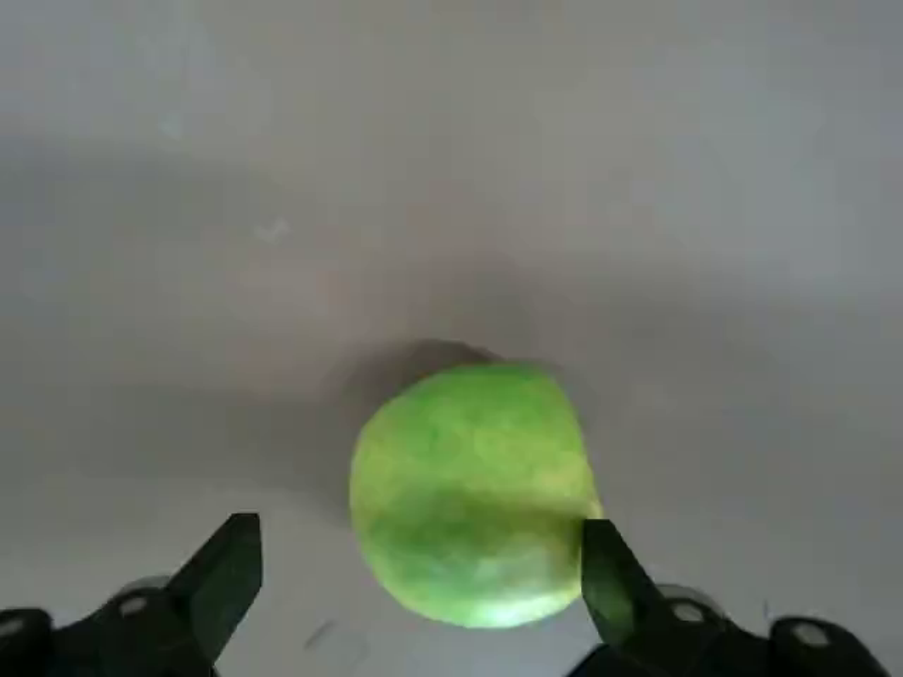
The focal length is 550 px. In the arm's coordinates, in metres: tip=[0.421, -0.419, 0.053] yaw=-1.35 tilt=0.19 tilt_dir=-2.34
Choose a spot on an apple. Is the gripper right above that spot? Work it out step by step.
Apple: pixel (474, 491)
Going straight down, the gripper lands at: (425, 523)
Error right in the picture ≈ 0.013 m
Error up in the picture ≈ 0.020 m
Picture right, in the arm's axes = (cos(yaw), sin(yaw)) = (cos(-1.35), sin(-1.35)) = (0.219, -0.976)
Picture up, in the arm's axes = (-sin(yaw), cos(yaw)) = (0.976, 0.219)
Move = error right × picture right + error up × picture up = 0.013 × (0.219, -0.976) + 0.020 × (0.976, 0.219) = (0.022, -0.008) m
Target = tip + move = (0.421, -0.419) + (0.022, -0.008) = (0.443, -0.427) m
Distance to move = √(0.022² + (-0.008)²) = 0.023 m
Lined up (within 0.02 m)? 0.023 ≥ 0.02, so no
